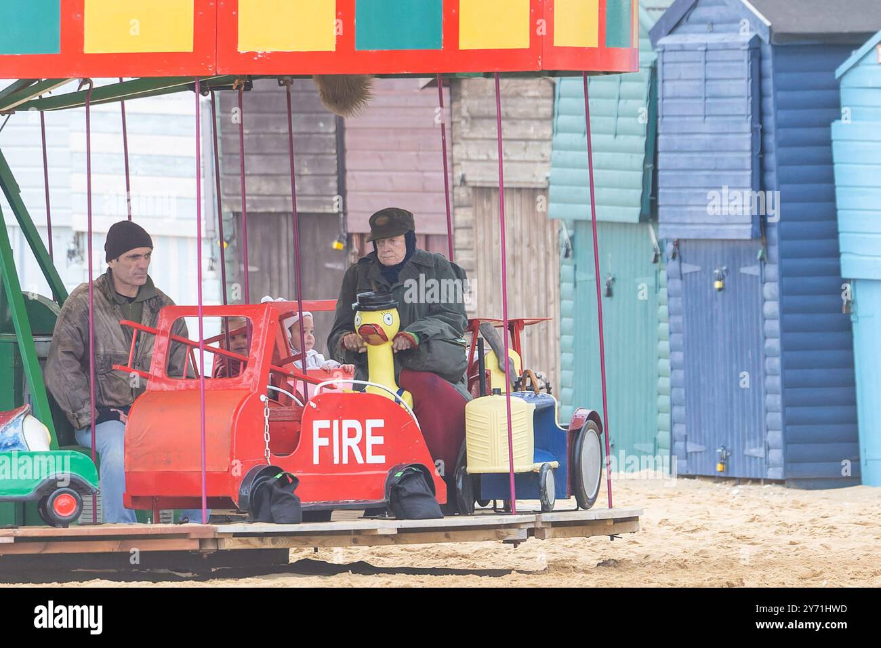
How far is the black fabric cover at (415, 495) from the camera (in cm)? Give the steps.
Opposite edges: (388, 504), (440, 504)
Actual span: about 26.1 cm
Span in pixels = 440 - 388 = 52 px
Focal length: about 1660 px
Distance = focal length * actual span / span in pixels = 1660 * 26.1 / 52 = 833.2 cm
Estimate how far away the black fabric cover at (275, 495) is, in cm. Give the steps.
Opposite edges: (249, 503), (301, 504)
Actual span: about 25.0 cm
Span in pixels = sqrt((301 - 249)^2 + (504 - 503)^2) = 52 px
Distance = focal length * actual span / span in pixels = 1660 * 25.0 / 52 = 798.1 cm
